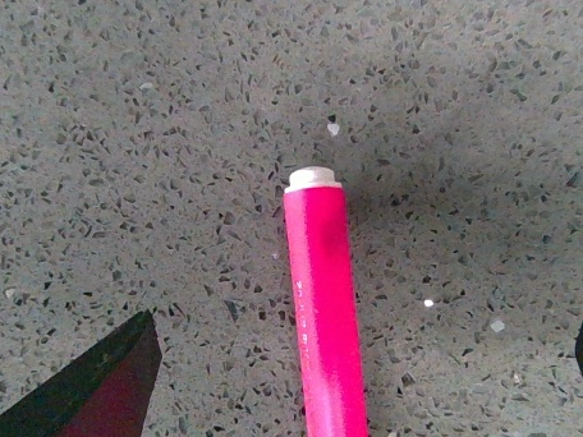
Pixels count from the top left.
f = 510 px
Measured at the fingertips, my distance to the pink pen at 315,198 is 3.6 cm.
